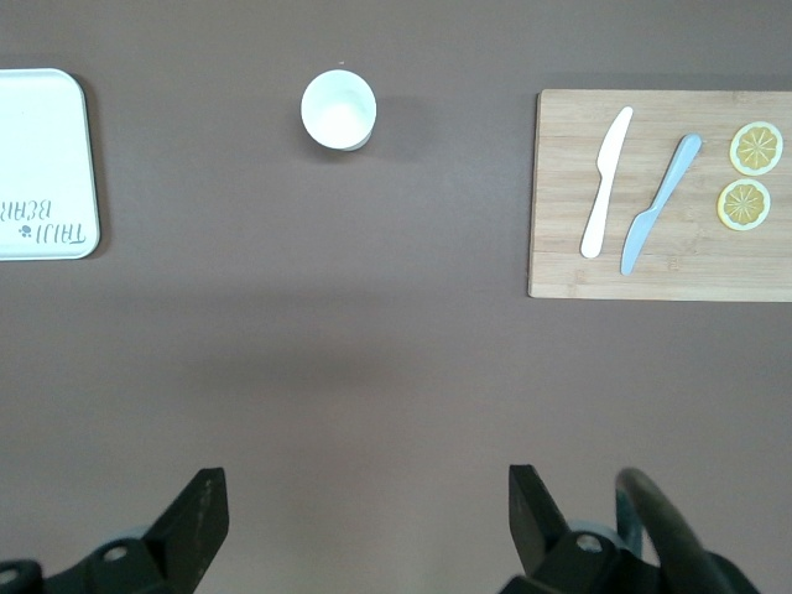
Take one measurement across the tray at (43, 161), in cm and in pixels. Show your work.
True span ≈ 22.5 cm
Opposite edges: (50, 68), (50, 259)
Apparent span = 259 - 68 = 191 px
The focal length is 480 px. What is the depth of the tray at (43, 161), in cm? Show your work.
Distance from the camera = focal length * true span / apparent span = 480 * 22.5 / 191 = 56.5 cm
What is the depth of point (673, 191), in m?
0.55
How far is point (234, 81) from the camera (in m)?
0.56
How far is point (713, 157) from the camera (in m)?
0.55
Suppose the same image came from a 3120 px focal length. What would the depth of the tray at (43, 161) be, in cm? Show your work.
Distance from the camera = focal length * true span / apparent span = 3120 * 22.5 / 191 = 367.5 cm
